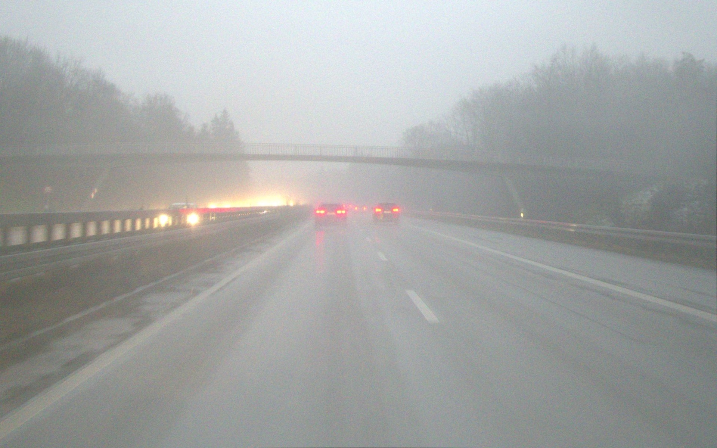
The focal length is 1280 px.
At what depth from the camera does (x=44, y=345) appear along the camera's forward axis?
42.5 feet

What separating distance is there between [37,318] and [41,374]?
3.33 metres

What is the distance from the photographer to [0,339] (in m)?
12.3

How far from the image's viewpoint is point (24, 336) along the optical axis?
42.5 ft

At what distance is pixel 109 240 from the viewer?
78.6 feet

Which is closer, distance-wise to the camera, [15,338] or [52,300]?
[15,338]

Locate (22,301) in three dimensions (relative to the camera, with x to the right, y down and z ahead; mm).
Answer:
(-4224, 1032, 16214)

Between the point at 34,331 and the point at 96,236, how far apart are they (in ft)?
31.3

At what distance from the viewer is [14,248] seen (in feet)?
56.3

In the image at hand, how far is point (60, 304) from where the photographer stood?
16.1 metres

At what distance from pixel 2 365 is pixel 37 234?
290 inches

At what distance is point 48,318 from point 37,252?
3.95 metres

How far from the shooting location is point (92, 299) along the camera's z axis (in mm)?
17526

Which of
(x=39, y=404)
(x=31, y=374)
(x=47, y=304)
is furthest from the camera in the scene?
(x=47, y=304)

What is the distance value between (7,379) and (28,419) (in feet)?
7.73

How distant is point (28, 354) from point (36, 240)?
6.59 metres

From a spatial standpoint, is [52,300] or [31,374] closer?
[31,374]

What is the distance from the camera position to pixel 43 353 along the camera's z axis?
1280cm

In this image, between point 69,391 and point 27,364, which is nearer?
point 69,391

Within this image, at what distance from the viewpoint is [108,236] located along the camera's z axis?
2398cm

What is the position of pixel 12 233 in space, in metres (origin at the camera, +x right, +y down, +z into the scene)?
(-4.63, 0.19, 17.22)

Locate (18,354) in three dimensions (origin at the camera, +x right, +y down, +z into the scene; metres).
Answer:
(-3.22, 1.28, 12.20)

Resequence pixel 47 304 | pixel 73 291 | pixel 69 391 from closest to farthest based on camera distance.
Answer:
pixel 69 391 < pixel 47 304 < pixel 73 291
